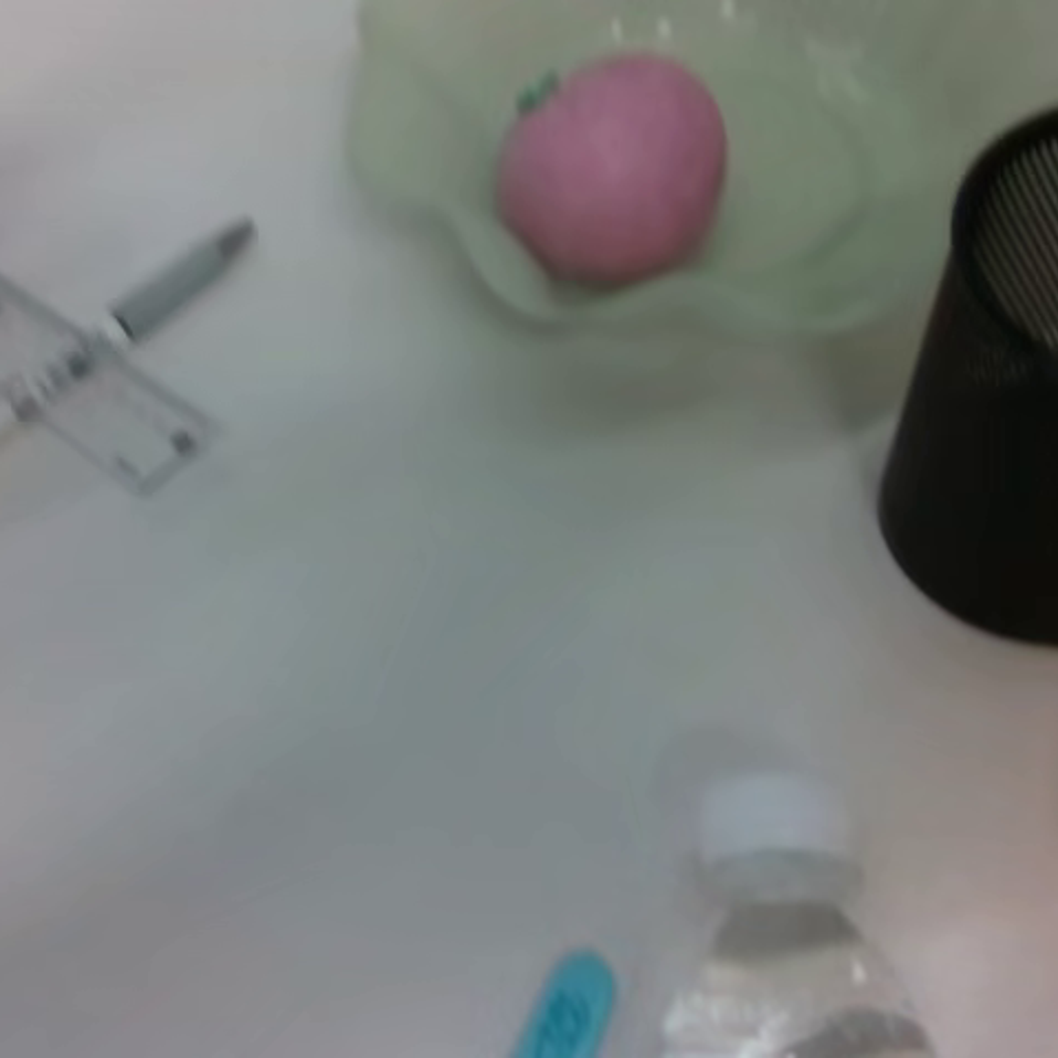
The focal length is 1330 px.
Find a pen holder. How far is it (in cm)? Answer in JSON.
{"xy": [1032, 471], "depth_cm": 28.0}
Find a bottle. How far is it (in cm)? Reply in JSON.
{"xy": [791, 981], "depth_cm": 29.2}
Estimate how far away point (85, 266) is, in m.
0.434
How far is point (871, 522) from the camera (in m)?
0.352
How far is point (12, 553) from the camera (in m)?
0.374
